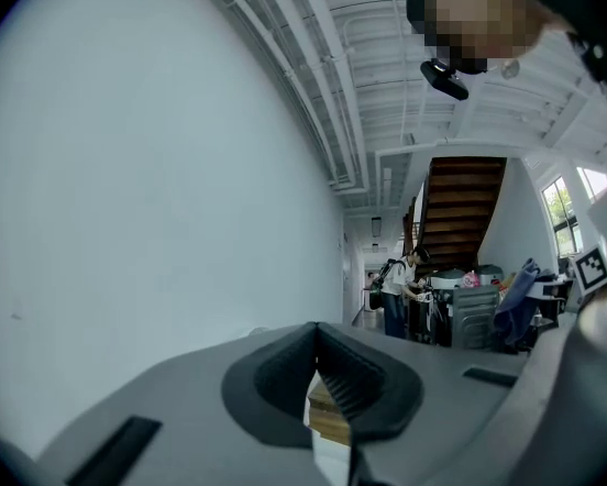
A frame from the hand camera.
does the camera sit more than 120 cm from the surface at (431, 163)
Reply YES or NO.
YES
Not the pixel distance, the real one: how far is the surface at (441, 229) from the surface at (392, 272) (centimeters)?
125 cm
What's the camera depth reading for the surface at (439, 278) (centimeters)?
175 cm
